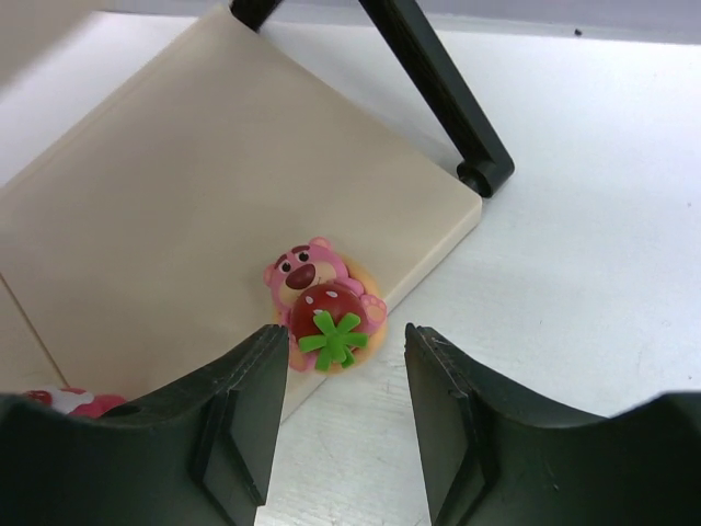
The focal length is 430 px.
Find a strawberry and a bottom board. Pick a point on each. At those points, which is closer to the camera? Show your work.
Strawberry: pixel (323, 307), depth ≈ 16.4 cm
Bottom board: pixel (197, 197), depth ≈ 25.7 cm
Compare the depths: 16.4 < 25.7
Closer: strawberry
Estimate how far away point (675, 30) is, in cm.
28.7
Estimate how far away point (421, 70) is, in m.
0.22
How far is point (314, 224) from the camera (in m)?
0.24
